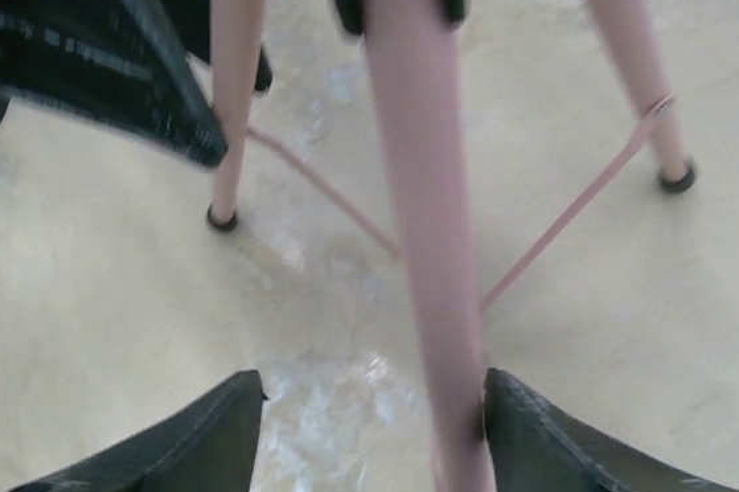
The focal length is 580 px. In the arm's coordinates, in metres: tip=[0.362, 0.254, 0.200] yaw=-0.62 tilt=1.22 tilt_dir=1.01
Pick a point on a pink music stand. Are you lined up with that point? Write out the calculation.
Pink music stand: pixel (410, 35)
Where the gripper would land if lowered vertically: (424, 484)
Gap right in the picture ~ 0.020 m (as if seen from straight overhead; perspective puts the point's pixel left of the landing spot)
Gap up in the picture ~ 0.032 m
Picture right, in the arm's axes = (cos(yaw), sin(yaw)) = (cos(-0.62), sin(-0.62)) = (0.814, -0.581)
Picture up, in the arm's axes = (-sin(yaw), cos(yaw)) = (0.581, 0.814)
Move = gap right * picture right + gap up * picture up = 0.020 * (0.814, -0.581) + 0.032 * (0.581, 0.814) = (0.035, 0.014) m
Target = tip + move = (0.362, 0.254) + (0.035, 0.014) = (0.397, 0.268) m
Length of the move = sqrt(0.035**2 + 0.014**2) = 0.038 m
Lined up (within 0.02 m)? 0.038 >= 0.02, so no
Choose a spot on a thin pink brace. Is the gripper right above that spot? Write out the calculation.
Thin pink brace: pixel (321, 181)
Where the gripper would land if lowered vertically: (424, 484)
Gap right in the picture ~ -0.059 m
Gap up in the picture ~ 0.191 m
Picture right, in the arm's axes = (cos(yaw), sin(yaw)) = (cos(-0.62), sin(-0.62)) = (0.814, -0.581)
Picture up, in the arm's axes = (-sin(yaw), cos(yaw)) = (0.581, 0.814)
Move = gap right * picture right + gap up * picture up = -0.059 * (0.814, -0.581) + 0.191 * (0.581, 0.814) = (0.063, 0.190) m
Target = tip + move = (0.362, 0.254) + (0.063, 0.190) = (0.425, 0.444) m
Length of the move = sqrt(0.063**2 + 0.190**2) = 0.200 m
Lined up (within 0.02 m)? 0.200 >= 0.02, so no
